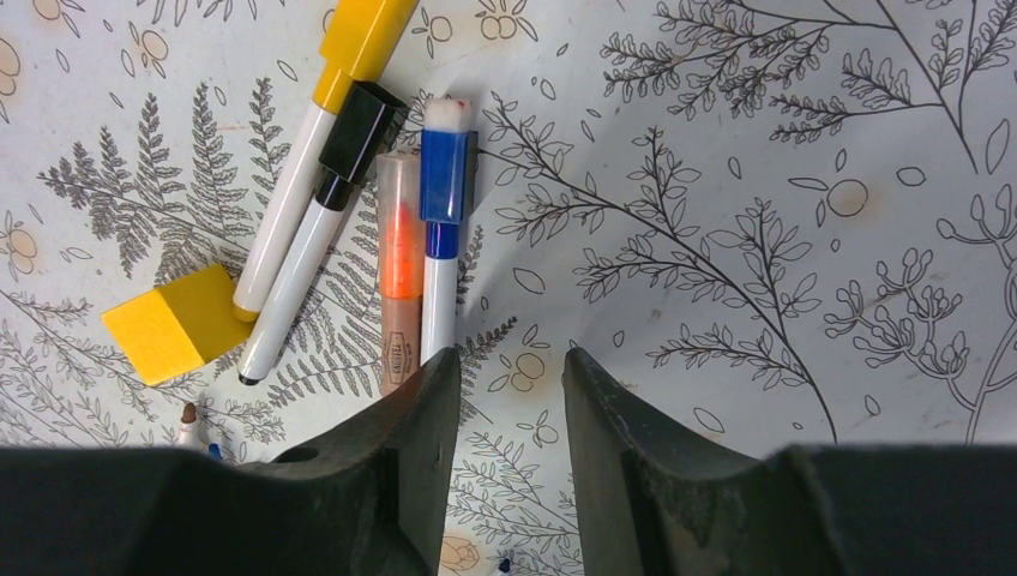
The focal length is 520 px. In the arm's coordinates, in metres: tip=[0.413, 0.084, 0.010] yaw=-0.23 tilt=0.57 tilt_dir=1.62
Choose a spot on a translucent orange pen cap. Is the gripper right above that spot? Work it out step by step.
Translucent orange pen cap: pixel (401, 225)
Going straight down, the gripper lands at: (514, 348)
Gap right in the image ≈ -0.029 m
Gap up in the image ≈ 0.039 m
Image right, in the arm's axes = (cos(yaw), sin(yaw)) = (cos(-0.23), sin(-0.23)) = (0.974, -0.228)
Image up, in the arm's axes = (-sin(yaw), cos(yaw)) = (0.228, 0.974)
Move = gap right × image right + gap up × image up = -0.029 × (0.974, -0.228) + 0.039 × (0.228, 0.974) = (-0.019, 0.045) m
New position = tip + move = (0.413, 0.084) + (-0.019, 0.045) = (0.394, 0.129) m
Length of the move = √((-0.019)² + 0.045²) = 0.049 m
Lined up (within 0.02 m)? 0.049 ≥ 0.02, so no
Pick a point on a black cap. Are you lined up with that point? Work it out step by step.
Black cap: pixel (372, 114)
Going straight down, the gripper lands at: (514, 348)
Gap right in the image ≈ -0.033 m
Gap up in the image ≈ 0.067 m
Image right, in the arm's axes = (cos(yaw), sin(yaw)) = (cos(-0.23), sin(-0.23)) = (0.974, -0.228)
Image up, in the arm's axes = (-sin(yaw), cos(yaw)) = (0.228, 0.974)
Move = gap right × image right + gap up × image up = -0.033 × (0.974, -0.228) + 0.067 × (0.228, 0.974) = (-0.017, 0.073) m
New position = tip + move = (0.413, 0.084) + (-0.017, 0.073) = (0.396, 0.157) m
Length of the move = √((-0.017)² + 0.073²) = 0.075 m
Lined up (within 0.02 m)? 0.075 ≥ 0.02, so no
